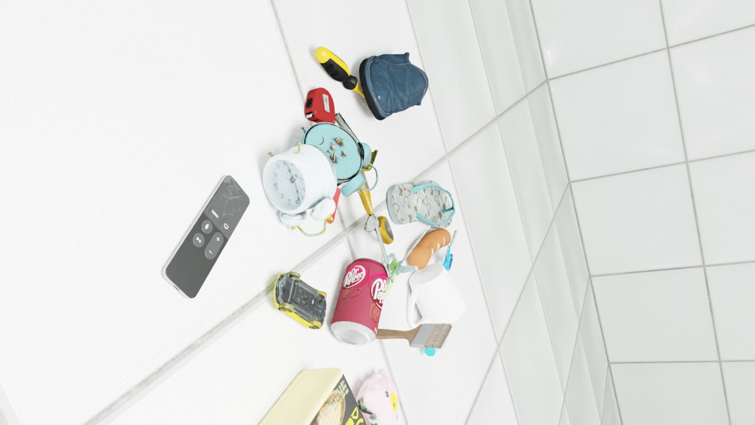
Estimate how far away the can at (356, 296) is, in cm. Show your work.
Edges: (371, 259), (349, 344)
Actual span ≈ 12.4 cm
Span in the image = sqrt((371 - 349)^2 + (344 - 259)^2) = 88 px
Focal length ≈ 540 px
Distance = focal length * actual span / span in the image = 540 * 12.4 / 88 = 76.1 cm
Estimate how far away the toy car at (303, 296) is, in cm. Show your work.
Edges: (274, 283), (325, 314)
Actual span ≈ 7.5 cm
Span in the image = sqrt((325 - 274)^2 + (314 - 283)^2) = 60 px
Distance = focal length * actual span / span in the image = 540 * 7.5 / 60 = 67.5 cm
